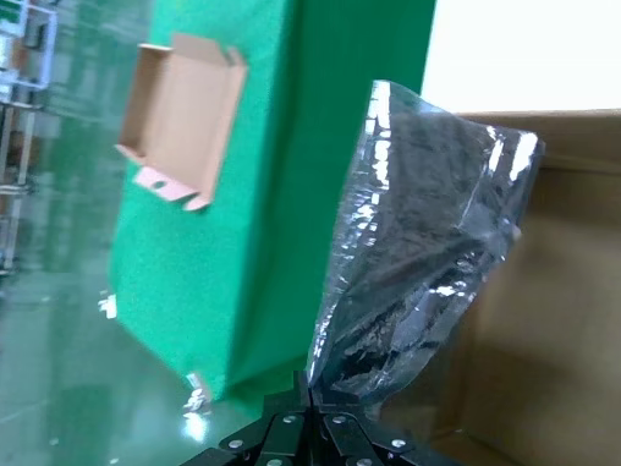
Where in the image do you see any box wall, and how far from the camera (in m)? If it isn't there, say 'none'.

(x=587, y=325), 0.36 meters

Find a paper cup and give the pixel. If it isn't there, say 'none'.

none

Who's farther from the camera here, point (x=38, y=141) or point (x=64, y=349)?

Point (x=38, y=141).

